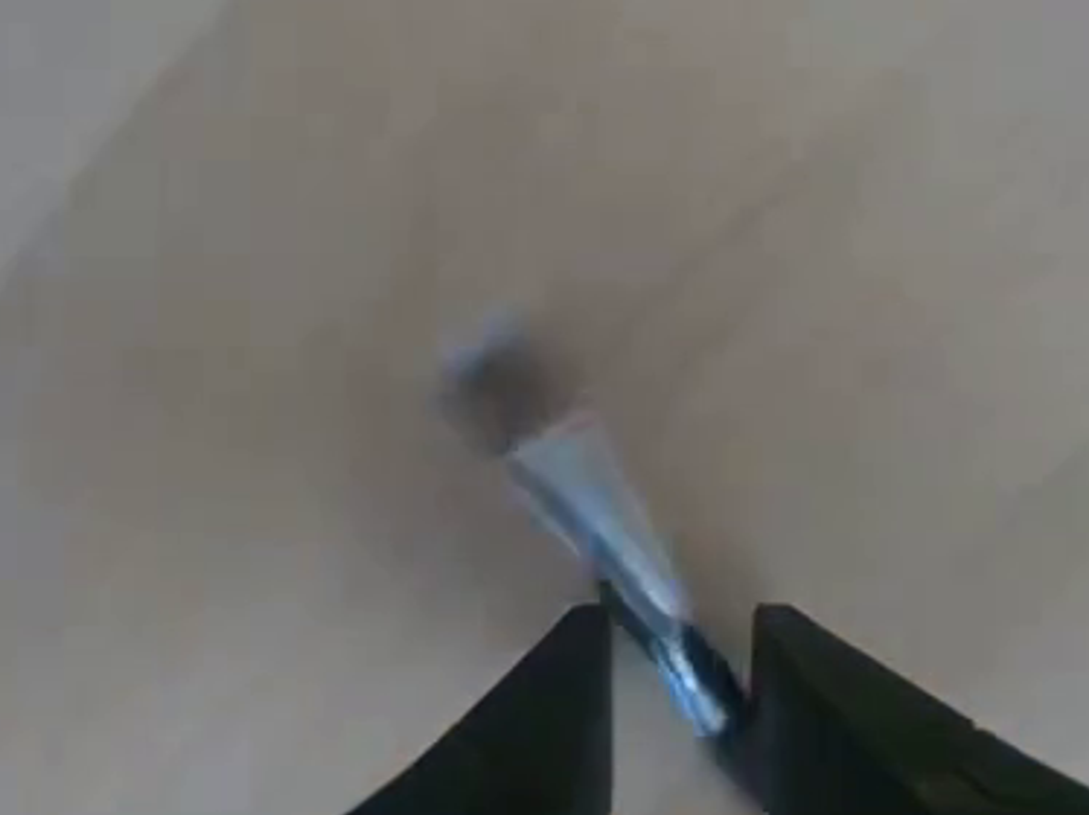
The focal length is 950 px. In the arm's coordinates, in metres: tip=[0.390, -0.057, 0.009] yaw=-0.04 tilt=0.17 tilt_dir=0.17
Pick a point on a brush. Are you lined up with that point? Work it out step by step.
Brush: at (592, 513)
Spot straight below the gripper: (666, 656)
Offset right in the picture ~ -0.009 m
Offset up in the picture ~ 0.018 m
Picture right, in the arm's axes = (cos(yaw), sin(yaw)) = (cos(-0.04), sin(-0.04)) = (0.999, -0.040)
Picture up, in the arm's axes = (-sin(yaw), cos(yaw)) = (0.040, 0.999)
Move = offset right * picture right + offset up * picture up = -0.009 * (0.999, -0.040) + 0.018 * (0.040, 0.999) = (-0.008, 0.018) m
Target = tip + move = (0.390, -0.057) + (-0.008, 0.018) = (0.382, -0.039) m
Length of the move = sqrt((-0.008)**2 + 0.018**2) = 0.01970 m
Lined up (within 0.02 m)? 0.01970 < 0.02, so yes
